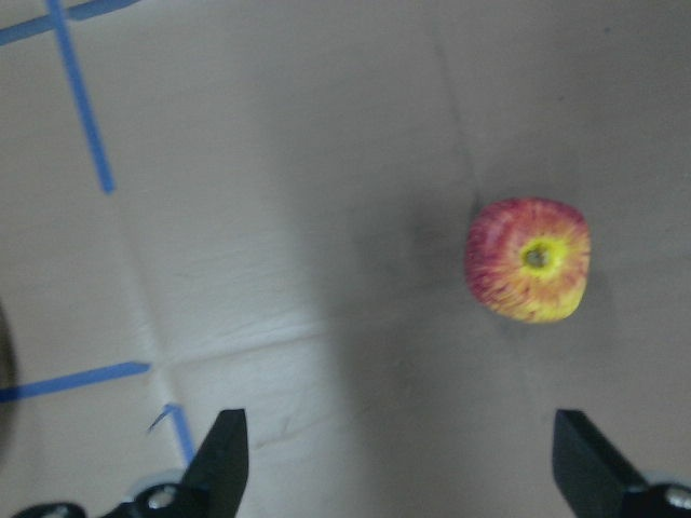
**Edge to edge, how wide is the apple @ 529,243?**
approx. 0.068 m

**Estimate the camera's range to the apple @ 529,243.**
approx. 0.277 m

